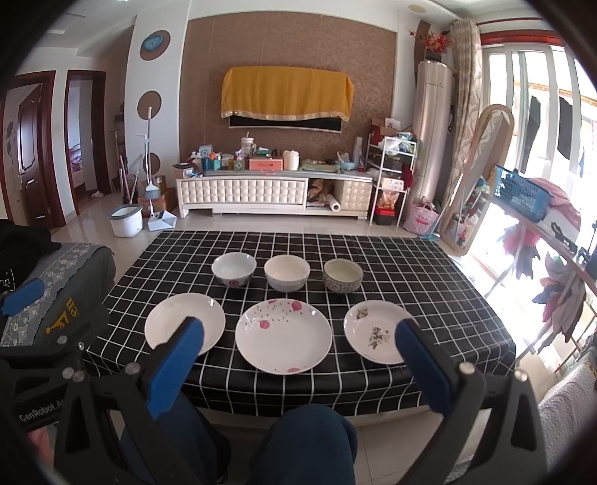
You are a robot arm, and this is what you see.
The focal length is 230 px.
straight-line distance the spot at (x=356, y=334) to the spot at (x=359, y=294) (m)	0.14
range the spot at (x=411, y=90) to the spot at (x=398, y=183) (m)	1.05
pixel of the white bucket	(x=126, y=221)
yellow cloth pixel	(x=286, y=93)
